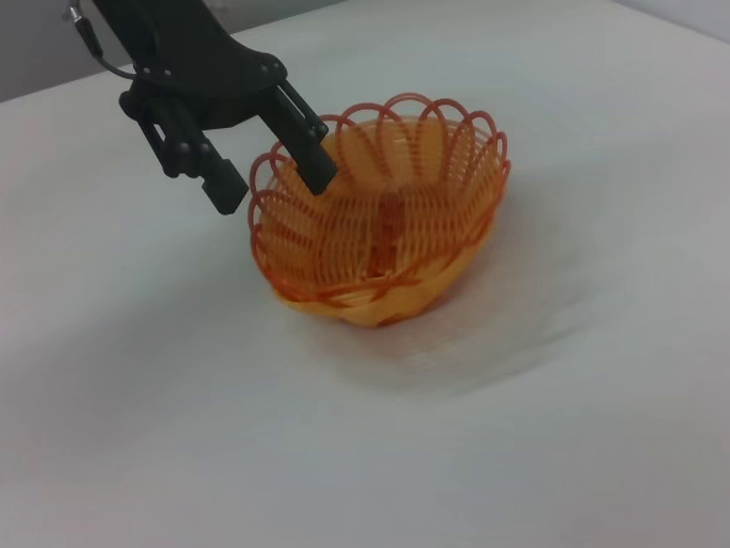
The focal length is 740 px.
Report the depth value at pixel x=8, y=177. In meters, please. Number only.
0.585
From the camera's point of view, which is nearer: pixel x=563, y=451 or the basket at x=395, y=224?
pixel x=563, y=451
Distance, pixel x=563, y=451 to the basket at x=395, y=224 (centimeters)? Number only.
16.3
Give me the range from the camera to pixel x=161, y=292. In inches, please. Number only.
16.6
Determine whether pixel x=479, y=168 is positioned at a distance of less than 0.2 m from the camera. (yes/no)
no
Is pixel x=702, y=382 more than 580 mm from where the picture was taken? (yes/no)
no
